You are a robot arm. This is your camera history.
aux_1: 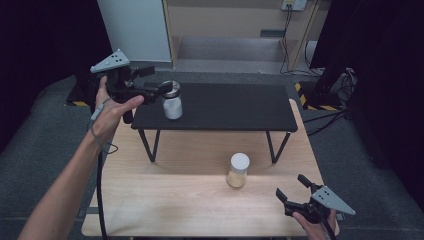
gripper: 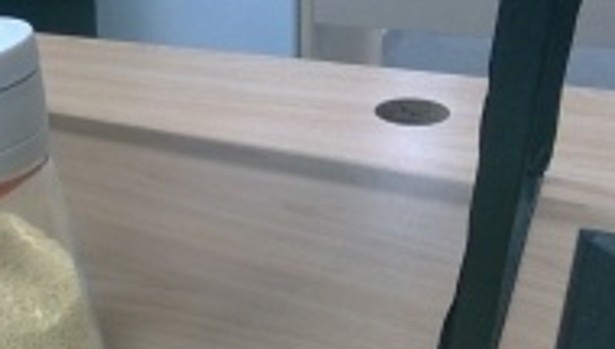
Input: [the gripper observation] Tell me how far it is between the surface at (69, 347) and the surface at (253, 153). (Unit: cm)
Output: The vector from the surface at (69, 347) to the surface at (253, 153) has a length of 30.5cm.
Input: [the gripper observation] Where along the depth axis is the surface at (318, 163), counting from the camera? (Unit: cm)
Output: Along the camera's viewing axis, the surface at (318, 163) is 55.6cm out.
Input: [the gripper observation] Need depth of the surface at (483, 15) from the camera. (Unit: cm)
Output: The distance between the lens and the surface at (483, 15) is 173.7cm.
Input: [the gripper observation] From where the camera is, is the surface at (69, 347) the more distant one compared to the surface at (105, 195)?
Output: No.
